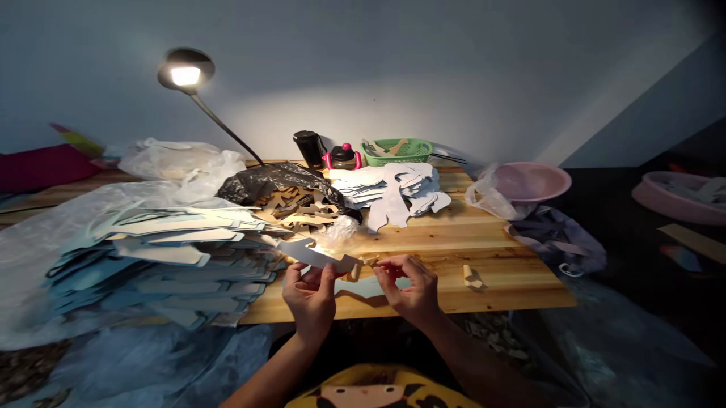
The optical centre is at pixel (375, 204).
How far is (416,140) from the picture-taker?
76.1cm

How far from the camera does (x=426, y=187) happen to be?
0.586 metres

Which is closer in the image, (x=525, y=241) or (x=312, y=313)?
(x=312, y=313)

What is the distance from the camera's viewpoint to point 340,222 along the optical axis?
18.38 inches

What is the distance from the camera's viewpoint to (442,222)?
535 millimetres

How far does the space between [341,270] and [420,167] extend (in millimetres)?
511

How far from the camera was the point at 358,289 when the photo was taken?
1.183 feet

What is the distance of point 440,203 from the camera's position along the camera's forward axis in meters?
0.536

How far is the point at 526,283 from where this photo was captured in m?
0.387

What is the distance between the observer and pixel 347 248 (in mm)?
455

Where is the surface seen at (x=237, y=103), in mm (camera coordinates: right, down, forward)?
(-495, -482, 642)

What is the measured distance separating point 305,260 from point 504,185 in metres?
0.903

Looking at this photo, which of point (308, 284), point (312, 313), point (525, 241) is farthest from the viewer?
point (525, 241)

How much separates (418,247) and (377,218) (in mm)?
155

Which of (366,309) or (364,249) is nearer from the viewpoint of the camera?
(366,309)

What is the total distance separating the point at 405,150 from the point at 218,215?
2.372 ft

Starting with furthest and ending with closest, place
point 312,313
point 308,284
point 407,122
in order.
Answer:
point 407,122 > point 308,284 > point 312,313

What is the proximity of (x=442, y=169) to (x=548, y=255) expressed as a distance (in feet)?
1.750

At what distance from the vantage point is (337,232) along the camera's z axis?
0.440 meters

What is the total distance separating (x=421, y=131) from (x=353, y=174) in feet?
1.388

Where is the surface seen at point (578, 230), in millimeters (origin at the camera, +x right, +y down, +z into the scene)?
(606, 105, 535)

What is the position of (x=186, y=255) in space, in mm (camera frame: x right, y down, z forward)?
(-295, 107, 279)
